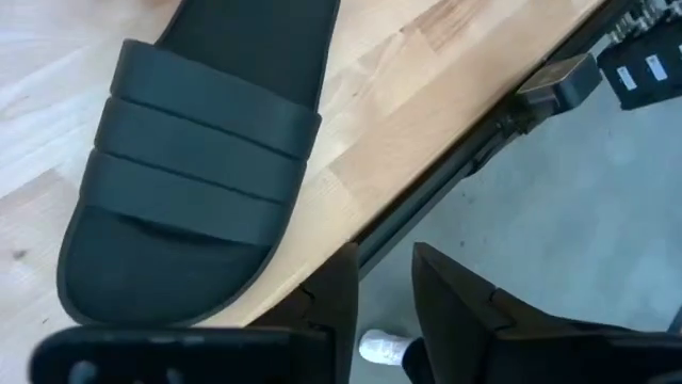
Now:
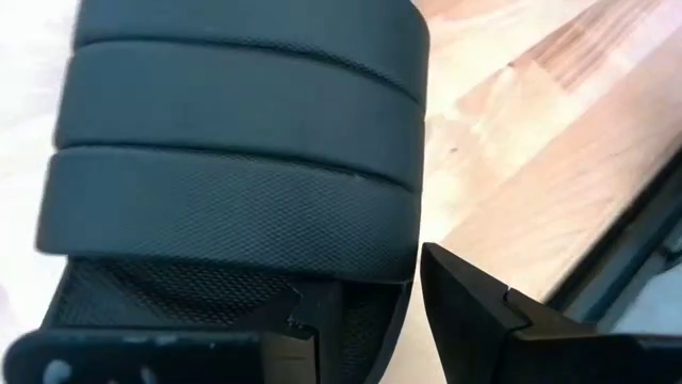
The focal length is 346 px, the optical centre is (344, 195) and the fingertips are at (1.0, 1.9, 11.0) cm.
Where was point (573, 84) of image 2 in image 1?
[442, 48]
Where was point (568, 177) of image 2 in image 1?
[426, 114]
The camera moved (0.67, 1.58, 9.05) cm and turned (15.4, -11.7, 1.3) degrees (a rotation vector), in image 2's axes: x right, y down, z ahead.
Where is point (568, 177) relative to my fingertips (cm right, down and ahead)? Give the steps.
In image 1: (426, 114)
Lens distortion: small
Corrected for the turn = (426, 114) rotated by (-15.4, 11.7, -1.3) degrees = (501, 204)
Disparity in x = 501 − 568 = -67 px
Pixels from centre = 501 − 344 = 157 px
Depth = (focal length × move right − pixels from centre × move ahead) / disparity = (346 × 0.67 − 157 × 9.05) / (-67) = (231.82 − 1420.85) / (-67) = -1189.03 / (-67) = 17.7 cm
Right of the camera ≈ 11.6 cm
Down from the camera ≈ -0.9 cm
Offset = (right, down, depth) − fingertips = (11.6, -0.9, 17.7) − (1.0, 1.9, 11.0) = (10.6, -2.8, 6.7) cm
Between the fingers? no
